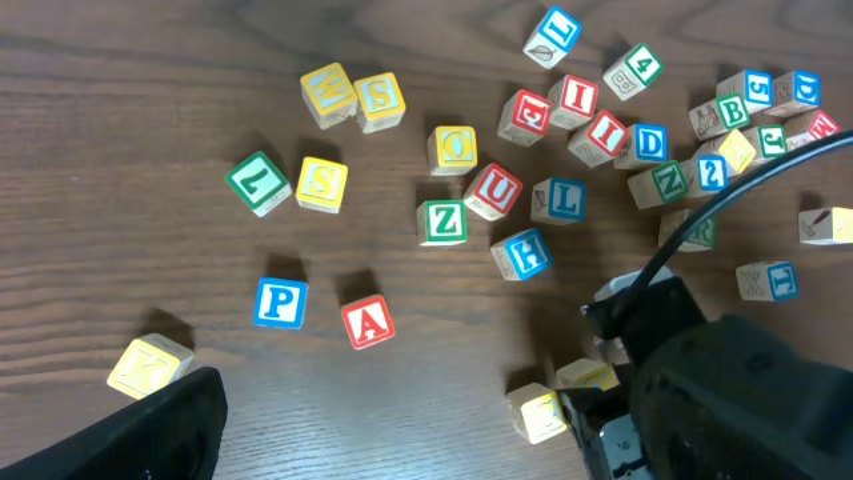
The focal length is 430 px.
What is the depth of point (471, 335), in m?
0.337
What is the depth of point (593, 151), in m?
0.352
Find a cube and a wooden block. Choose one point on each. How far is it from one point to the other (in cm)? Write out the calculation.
Cube: pixel (380, 111), depth: about 30.7 cm
Wooden block: pixel (329, 99), depth: about 29.9 cm
Difference across the image: about 3.5 cm
Depth difference = 30.7 - 29.9 = 0.8 cm
Total distance = sqrt(difference across the image^2 + depth difference^2) = sqrt(3.5^2 + 0.8^2) = 3.6 cm
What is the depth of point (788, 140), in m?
0.411
